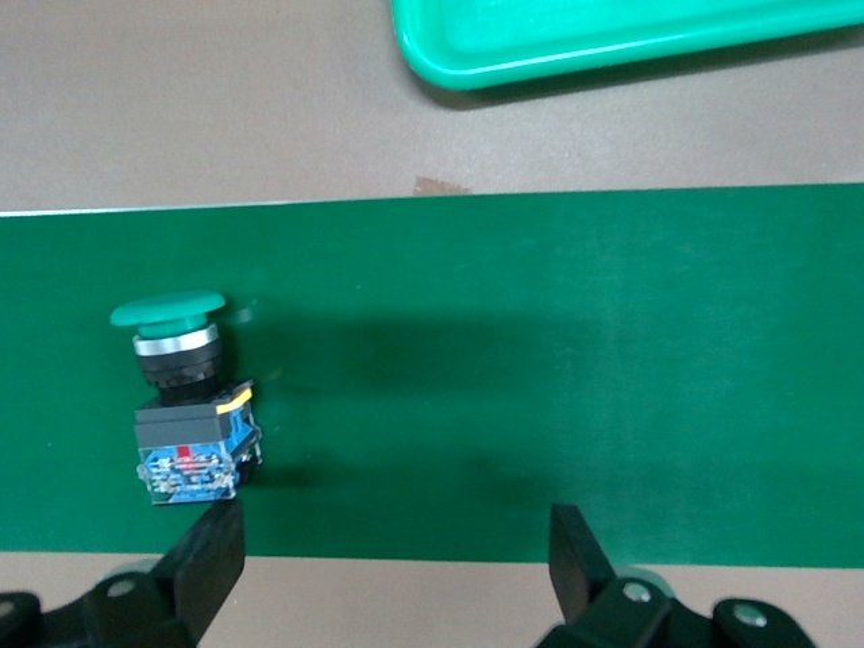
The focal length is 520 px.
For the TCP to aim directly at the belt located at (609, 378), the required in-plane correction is 7.7 centimetres to the right and 3.6 centimetres up.
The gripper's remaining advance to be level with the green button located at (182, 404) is 1.9 centimetres.
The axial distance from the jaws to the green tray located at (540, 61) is 8.3 centimetres.
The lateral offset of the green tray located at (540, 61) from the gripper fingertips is 5.8 centimetres to the right.
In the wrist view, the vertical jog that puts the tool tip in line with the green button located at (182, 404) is 3.1 centimetres up.
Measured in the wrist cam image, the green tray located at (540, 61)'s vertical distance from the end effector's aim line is 16.7 centimetres up.
